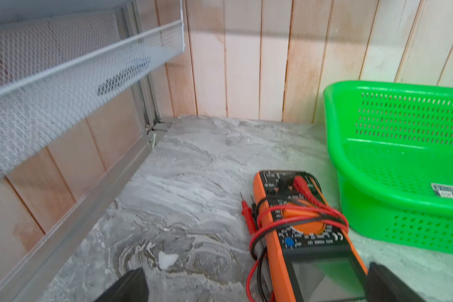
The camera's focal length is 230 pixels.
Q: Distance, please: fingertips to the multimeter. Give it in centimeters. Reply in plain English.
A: The multimeter is located 11.9 centimetres from the end effector's fingertips.
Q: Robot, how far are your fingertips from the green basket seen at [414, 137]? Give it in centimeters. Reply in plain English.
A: The distance from the fingertips to the green basket is 40.8 centimetres.
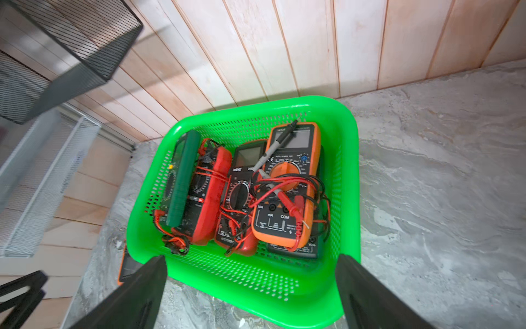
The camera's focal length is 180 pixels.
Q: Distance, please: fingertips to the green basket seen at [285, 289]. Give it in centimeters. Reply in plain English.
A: The green basket is located 15.3 centimetres from the end effector's fingertips.
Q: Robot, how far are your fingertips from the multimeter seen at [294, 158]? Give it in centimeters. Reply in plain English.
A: The distance from the fingertips to the multimeter seen at [294, 158] is 19.1 centimetres.
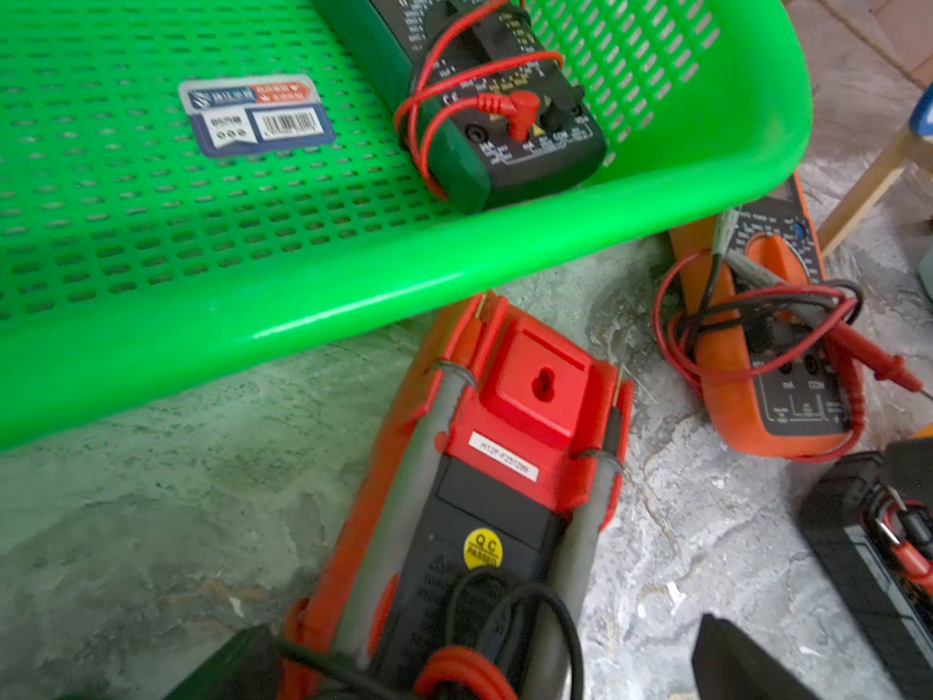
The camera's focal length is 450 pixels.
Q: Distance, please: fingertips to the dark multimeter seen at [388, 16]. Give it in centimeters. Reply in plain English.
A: The dark multimeter seen at [388, 16] is located 21.9 centimetres from the end effector's fingertips.
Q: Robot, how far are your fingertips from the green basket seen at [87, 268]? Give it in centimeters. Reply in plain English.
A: The distance from the fingertips to the green basket is 17.4 centimetres.
